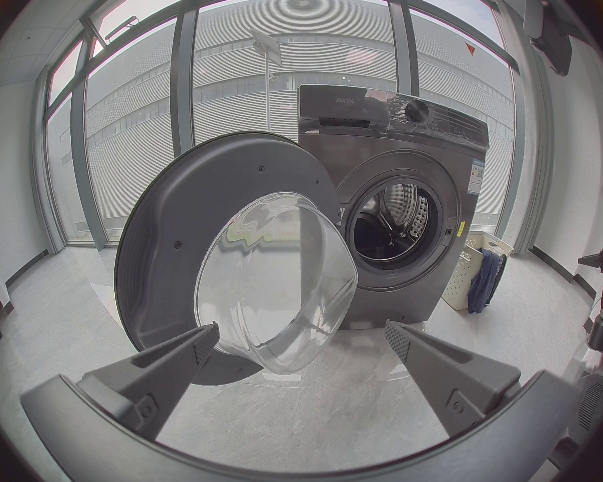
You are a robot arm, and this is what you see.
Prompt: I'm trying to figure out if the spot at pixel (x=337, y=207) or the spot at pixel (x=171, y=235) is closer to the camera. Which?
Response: the spot at pixel (x=171, y=235)

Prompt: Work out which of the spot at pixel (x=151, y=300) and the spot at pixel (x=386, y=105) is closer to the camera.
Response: the spot at pixel (x=151, y=300)

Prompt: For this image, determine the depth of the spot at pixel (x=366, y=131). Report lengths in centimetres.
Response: around 36.0 cm

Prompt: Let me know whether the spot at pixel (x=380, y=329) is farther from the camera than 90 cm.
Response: no

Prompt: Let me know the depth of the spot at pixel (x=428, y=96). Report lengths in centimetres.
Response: around 82.8 cm

